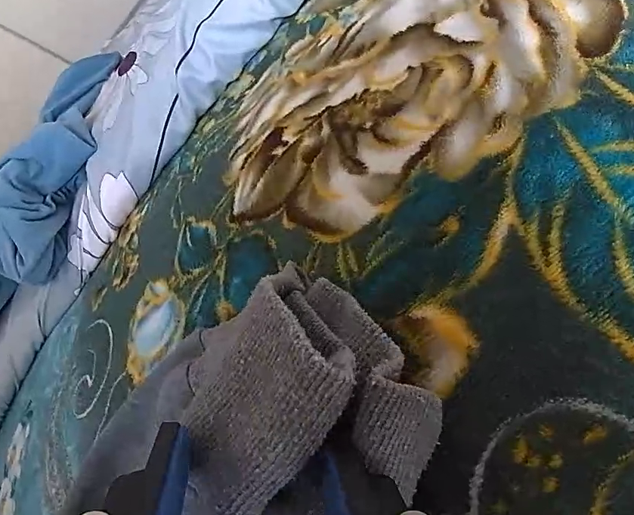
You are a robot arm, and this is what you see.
**Quick check: how far is pixel column 198, row 300 from the sweater at column 289, row 395, in meters? Tell me briefly.**
I get 0.16 m.

**how far between pixel column 106, row 139 and pixel column 182, row 242
Answer in meters. Tell me briefly.**
0.18 m or so.

**how far away is pixel column 537, row 295 from pixel column 491, row 457
Answer in meters. Tell me briefly.**
Estimated: 0.05 m.

**Is the sweater at column 289, row 395 at less than 0.2 m from the camera? True or false?**
True

**How far off is pixel column 106, row 139 from whoever took this picture, in meters? Tell me briefly.**
Approximately 0.40 m.

